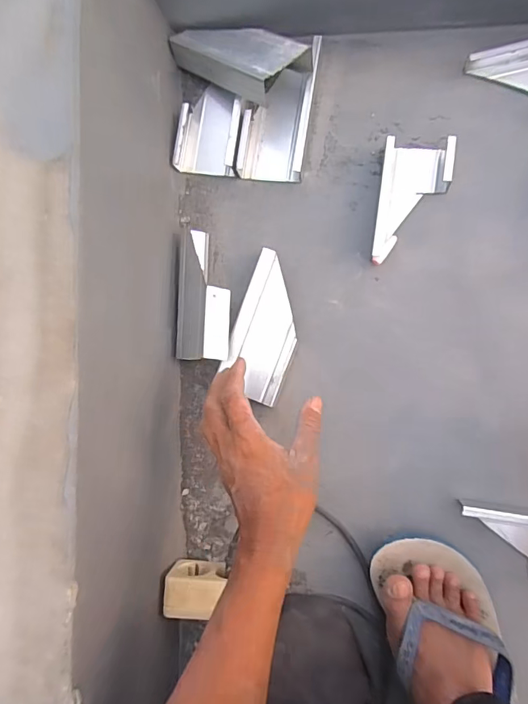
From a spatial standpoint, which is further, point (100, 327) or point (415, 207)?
point (415, 207)

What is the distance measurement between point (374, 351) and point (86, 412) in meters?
0.327

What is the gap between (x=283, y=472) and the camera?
374mm

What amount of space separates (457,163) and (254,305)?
288mm

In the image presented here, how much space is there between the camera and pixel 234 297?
0.539m

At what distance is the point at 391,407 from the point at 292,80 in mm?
419

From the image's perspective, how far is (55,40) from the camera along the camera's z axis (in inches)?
14.87

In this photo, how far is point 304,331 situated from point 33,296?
294 millimetres

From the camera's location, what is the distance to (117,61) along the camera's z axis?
1.422ft

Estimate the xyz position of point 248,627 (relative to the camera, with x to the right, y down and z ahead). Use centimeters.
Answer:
(-1.1, 20.4, 33.4)

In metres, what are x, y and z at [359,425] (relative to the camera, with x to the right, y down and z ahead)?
(0.115, 0.089, 0.545)

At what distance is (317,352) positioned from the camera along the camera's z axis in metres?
0.542

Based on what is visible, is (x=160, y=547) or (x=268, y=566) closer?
(x=268, y=566)

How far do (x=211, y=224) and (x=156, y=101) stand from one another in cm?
15.0

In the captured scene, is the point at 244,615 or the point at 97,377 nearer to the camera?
the point at 244,615

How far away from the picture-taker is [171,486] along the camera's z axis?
0.542 m

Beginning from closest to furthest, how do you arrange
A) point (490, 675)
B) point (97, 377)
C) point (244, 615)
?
point (244, 615)
point (97, 377)
point (490, 675)

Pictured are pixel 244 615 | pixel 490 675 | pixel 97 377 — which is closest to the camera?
pixel 244 615

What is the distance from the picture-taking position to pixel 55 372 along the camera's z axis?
1.180 ft

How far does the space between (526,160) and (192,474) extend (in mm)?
535

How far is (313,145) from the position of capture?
1.816 feet

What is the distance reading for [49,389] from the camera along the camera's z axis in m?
0.360

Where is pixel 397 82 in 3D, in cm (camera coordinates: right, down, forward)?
(15.8, -32.0, 53.6)
